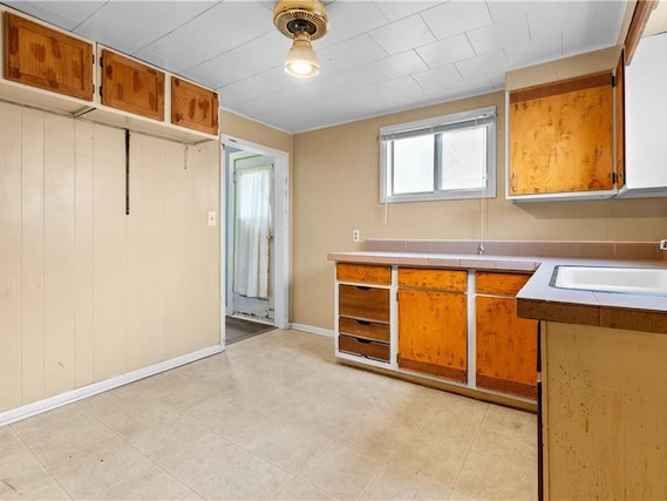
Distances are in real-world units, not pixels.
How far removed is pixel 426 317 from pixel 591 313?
1692mm

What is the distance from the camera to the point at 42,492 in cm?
150

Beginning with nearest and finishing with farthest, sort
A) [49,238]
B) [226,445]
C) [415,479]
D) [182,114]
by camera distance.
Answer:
1. [415,479]
2. [226,445]
3. [49,238]
4. [182,114]

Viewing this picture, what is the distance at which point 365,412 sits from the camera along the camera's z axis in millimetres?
2123

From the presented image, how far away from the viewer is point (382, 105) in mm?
3129

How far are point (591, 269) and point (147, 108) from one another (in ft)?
9.38

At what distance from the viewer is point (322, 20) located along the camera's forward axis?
175cm

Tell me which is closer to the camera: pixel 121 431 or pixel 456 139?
pixel 121 431

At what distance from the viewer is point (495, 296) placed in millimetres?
2147

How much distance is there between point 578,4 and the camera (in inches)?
67.5

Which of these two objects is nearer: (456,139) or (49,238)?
(49,238)

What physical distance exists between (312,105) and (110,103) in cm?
161

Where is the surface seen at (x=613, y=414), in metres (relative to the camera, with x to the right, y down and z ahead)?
(0.69, 0.40, 0.81)

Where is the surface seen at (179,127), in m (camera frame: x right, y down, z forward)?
(-1.16, -0.93, 2.62)

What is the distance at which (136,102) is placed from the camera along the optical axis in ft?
7.77

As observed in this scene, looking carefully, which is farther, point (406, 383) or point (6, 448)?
point (406, 383)

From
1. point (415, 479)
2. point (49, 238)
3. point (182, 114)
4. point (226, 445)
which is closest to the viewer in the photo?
point (415, 479)

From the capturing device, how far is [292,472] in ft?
5.21

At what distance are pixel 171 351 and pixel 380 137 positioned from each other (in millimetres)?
2736

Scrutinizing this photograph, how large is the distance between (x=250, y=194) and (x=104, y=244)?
7.42 ft

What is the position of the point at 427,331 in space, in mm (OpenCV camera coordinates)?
(681, 583, 2429)

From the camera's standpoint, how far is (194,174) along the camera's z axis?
3.06 metres

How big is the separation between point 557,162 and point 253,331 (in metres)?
3.35
